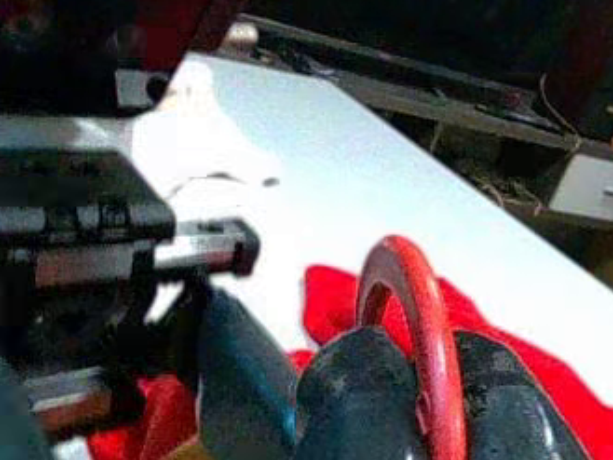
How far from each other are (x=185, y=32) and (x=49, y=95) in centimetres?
3.2

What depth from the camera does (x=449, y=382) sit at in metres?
0.068

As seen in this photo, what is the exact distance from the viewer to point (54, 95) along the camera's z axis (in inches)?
6.54

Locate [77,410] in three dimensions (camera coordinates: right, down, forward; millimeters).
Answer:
(-52, 42, 174)

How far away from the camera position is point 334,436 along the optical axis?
6.7 centimetres

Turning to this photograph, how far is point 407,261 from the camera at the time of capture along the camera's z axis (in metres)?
0.082

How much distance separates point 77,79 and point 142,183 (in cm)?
2.9

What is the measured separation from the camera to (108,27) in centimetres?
15.4

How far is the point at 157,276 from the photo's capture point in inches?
7.05

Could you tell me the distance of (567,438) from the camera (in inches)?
2.59

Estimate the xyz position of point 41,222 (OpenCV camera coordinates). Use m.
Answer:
(-0.052, -0.001, 0.153)

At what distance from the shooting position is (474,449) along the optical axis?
66 mm

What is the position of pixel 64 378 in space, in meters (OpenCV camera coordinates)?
(-0.056, 0.035, 0.175)

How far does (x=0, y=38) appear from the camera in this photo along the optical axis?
0.495ft
